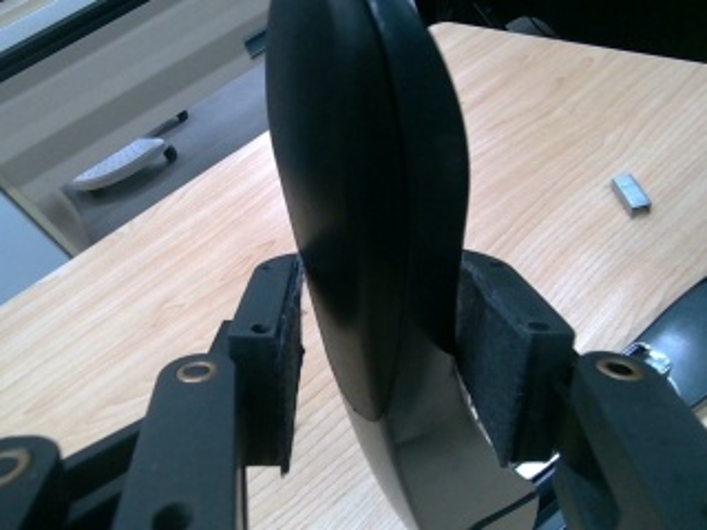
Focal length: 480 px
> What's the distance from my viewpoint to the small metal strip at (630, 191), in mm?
350 millimeters
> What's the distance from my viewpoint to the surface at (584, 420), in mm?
65 millimeters
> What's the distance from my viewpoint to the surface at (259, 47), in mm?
1526 millimeters
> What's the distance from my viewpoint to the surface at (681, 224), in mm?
331 millimeters
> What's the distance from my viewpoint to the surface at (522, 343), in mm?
74 millimeters
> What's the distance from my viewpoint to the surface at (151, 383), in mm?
369 millimeters
